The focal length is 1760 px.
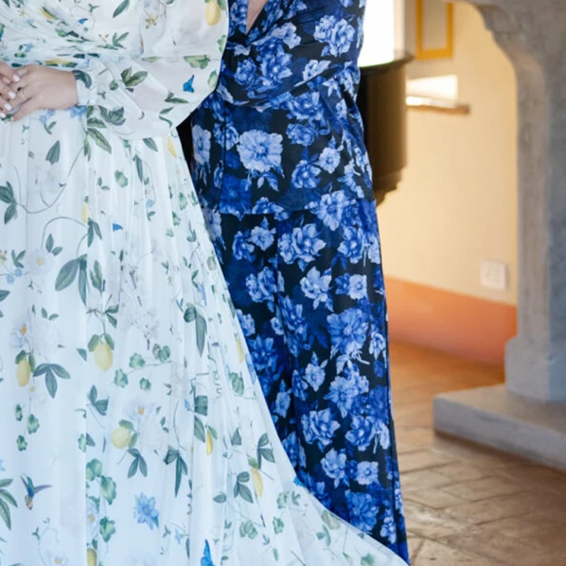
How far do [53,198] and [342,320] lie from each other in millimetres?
900

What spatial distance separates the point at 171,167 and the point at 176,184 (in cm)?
3

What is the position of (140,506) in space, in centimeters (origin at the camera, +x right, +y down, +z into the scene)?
(-26, 40, 315)

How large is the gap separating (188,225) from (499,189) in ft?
10.8

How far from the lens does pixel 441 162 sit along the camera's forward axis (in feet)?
21.7

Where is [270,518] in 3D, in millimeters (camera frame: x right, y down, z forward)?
(-24, 432, 3242)

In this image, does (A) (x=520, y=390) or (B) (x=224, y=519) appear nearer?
(B) (x=224, y=519)

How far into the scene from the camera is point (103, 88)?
3.10m

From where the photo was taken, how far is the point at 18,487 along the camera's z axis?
3.11 m

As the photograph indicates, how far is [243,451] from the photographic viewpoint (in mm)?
3226

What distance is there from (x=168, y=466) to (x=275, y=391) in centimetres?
76

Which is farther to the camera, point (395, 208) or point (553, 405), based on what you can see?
point (395, 208)

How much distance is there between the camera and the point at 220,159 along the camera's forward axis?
379cm

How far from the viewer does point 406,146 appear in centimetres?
533

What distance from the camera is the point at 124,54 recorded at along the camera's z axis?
3151 millimetres

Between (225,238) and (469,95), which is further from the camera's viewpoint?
(469,95)

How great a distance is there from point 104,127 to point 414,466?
95.1 inches

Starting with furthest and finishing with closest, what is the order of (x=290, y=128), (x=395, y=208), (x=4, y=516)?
(x=395, y=208) → (x=290, y=128) → (x=4, y=516)

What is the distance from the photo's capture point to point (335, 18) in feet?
12.0

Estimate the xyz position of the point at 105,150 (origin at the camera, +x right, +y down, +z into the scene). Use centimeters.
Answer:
(-32, -24, 313)

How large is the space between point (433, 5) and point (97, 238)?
11.0 feet

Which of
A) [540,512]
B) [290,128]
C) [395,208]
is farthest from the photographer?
[395,208]

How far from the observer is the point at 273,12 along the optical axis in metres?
3.68
